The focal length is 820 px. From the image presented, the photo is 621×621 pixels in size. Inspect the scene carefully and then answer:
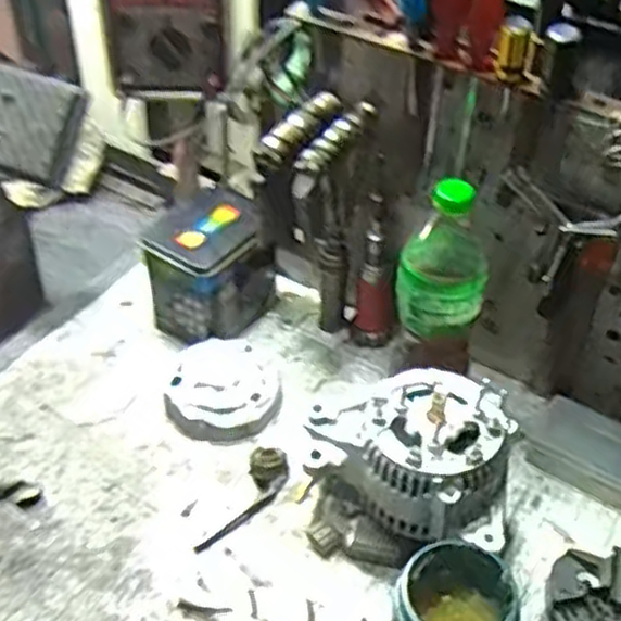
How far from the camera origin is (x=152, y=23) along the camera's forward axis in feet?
2.639

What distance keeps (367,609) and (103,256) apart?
2.032 ft

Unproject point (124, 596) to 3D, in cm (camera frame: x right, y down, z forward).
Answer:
(-15.6, 24.1, 69.2)

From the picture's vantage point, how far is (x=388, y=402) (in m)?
0.681

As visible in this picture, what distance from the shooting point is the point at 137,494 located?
76.8cm

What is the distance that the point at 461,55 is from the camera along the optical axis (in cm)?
66.1

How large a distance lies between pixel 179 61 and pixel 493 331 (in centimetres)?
42.1

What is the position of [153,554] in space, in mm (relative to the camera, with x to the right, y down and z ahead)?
(-137, 214, 722)

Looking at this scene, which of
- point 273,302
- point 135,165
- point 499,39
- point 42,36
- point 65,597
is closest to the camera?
point 499,39

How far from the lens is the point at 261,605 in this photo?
2.079 ft

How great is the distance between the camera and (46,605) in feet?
2.246

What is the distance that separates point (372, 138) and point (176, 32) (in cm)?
21.4

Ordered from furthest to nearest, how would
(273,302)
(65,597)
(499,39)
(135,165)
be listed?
(135,165) > (273,302) > (65,597) > (499,39)

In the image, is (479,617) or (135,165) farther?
(135,165)

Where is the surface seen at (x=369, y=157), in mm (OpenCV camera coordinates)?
(59, -149, 814)

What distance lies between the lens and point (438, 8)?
2.127ft

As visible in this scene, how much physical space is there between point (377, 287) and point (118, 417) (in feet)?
0.978

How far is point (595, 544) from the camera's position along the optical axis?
735mm

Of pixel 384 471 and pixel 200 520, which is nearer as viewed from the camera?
pixel 384 471

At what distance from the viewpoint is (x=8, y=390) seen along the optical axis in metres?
0.862

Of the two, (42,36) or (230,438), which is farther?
(42,36)

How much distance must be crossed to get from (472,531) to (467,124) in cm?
34.1

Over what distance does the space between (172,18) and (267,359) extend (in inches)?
13.63
